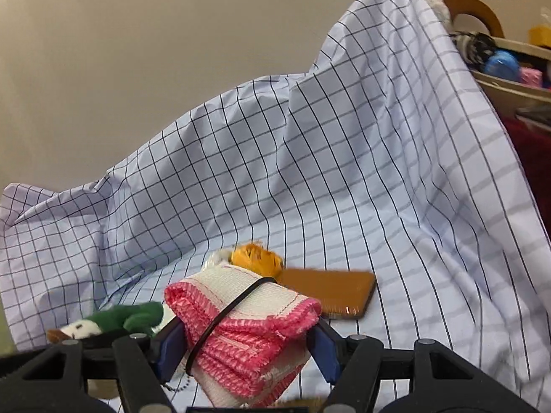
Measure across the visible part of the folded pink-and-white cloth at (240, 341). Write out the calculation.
True size ~ 6.0 cm
Edge pixels: (174, 312), (301, 369)
Size in pixels = sqrt((301 - 174)**2 + (369 - 312)**2) = 139 px
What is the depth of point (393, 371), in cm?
8.0
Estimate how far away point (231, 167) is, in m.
0.58
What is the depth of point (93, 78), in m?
0.54
